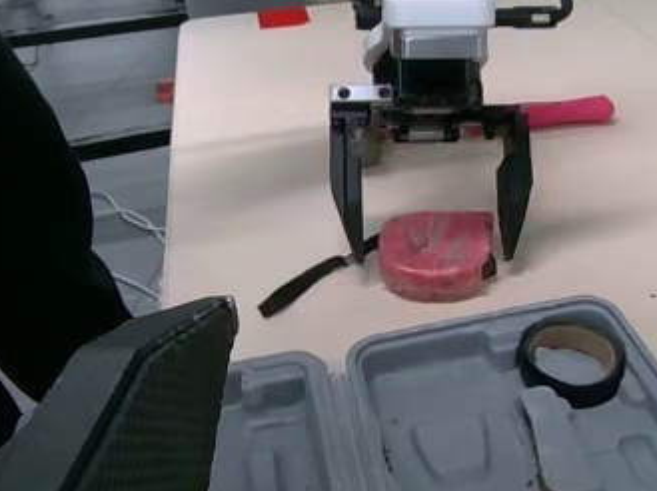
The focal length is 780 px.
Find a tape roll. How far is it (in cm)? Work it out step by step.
Pixel: (600, 344)
Endpoints: (524, 339), (619, 382)
Size in pixels = sqrt((619 - 524)^2 + (382 - 339)^2) = 104 px
Physical size ≈ 4.2 cm
Distance = focal length * physical size / size in pixels = 780 * 4.2 / 104 = 31.5 cm
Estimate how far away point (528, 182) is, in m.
0.390
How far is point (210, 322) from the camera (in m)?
0.093
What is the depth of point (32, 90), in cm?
73.0
